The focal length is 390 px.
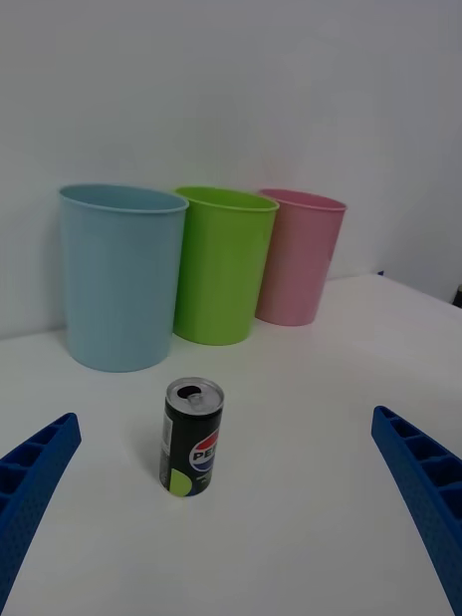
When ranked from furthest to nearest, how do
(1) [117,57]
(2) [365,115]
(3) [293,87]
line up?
(2) [365,115] → (3) [293,87] → (1) [117,57]

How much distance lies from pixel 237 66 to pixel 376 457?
0.596m

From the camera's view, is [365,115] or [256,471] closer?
[256,471]

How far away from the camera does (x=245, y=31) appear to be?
23.56 inches

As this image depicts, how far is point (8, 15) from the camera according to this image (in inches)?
17.09

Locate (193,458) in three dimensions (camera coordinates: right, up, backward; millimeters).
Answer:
(-33, -133, -347)

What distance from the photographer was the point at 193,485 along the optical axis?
14.21 inches

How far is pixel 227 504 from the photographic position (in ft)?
1.193

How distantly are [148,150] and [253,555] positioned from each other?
0.533 metres

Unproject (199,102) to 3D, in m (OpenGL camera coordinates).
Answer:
(-0.048, 0.316, -0.600)

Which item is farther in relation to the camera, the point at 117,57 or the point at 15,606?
the point at 117,57

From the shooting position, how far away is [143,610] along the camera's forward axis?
0.275 metres

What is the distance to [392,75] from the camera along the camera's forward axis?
0.820 meters

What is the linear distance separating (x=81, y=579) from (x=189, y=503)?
0.345ft

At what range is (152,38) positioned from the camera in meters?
0.527

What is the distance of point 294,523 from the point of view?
0.354 metres

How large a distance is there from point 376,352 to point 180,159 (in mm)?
463

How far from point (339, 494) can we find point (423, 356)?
0.394 meters

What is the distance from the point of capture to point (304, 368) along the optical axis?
0.606 m

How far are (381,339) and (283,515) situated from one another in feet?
1.523

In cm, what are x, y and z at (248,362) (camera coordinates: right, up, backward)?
(2.7, -8.3, -60.1)

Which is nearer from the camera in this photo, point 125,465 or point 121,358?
point 125,465

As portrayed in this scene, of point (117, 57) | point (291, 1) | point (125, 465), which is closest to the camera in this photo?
point (125, 465)
